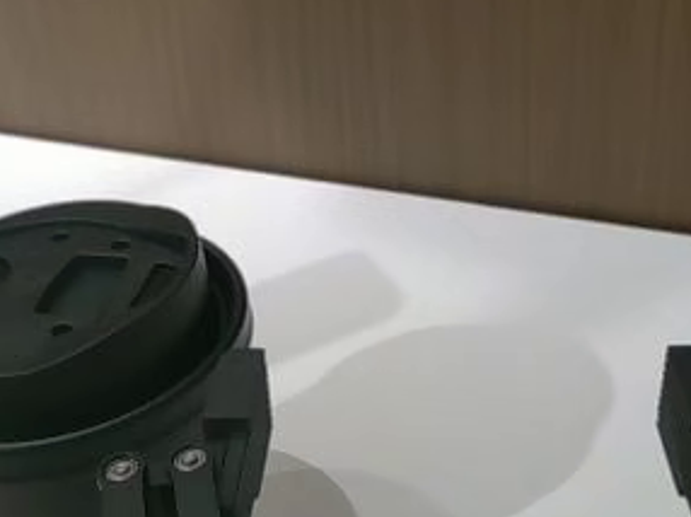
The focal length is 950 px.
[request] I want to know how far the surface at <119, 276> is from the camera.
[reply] approx. 23.3 centimetres
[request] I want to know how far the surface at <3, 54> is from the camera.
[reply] approx. 51.7 centimetres
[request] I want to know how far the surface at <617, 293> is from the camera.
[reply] approx. 38.7 centimetres
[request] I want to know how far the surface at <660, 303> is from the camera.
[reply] approx. 38.1 centimetres
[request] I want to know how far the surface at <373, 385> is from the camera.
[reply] approx. 35.3 centimetres
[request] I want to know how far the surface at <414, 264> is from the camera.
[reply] approx. 41.4 centimetres
